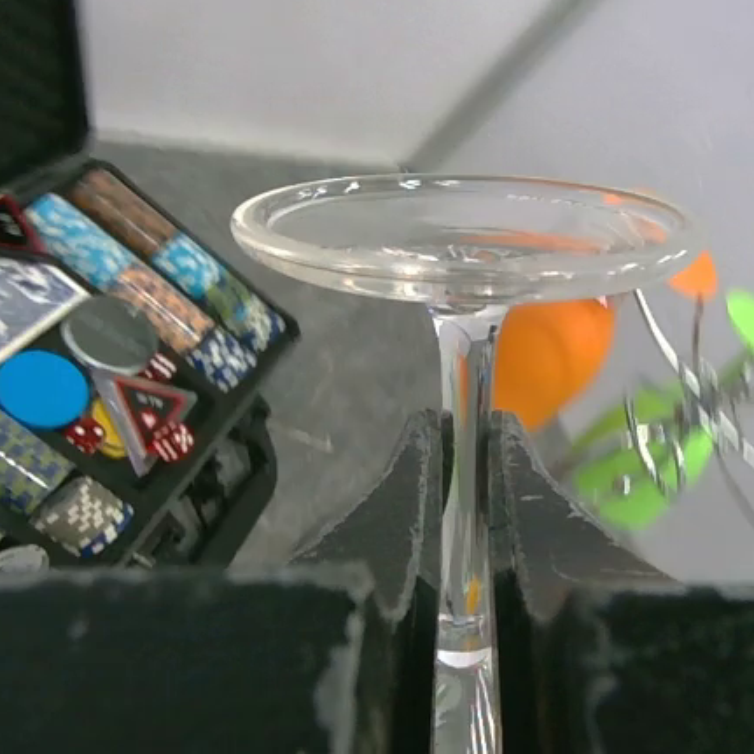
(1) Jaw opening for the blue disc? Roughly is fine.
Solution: 2 in or so.
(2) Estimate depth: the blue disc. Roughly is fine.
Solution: Around 17 in.
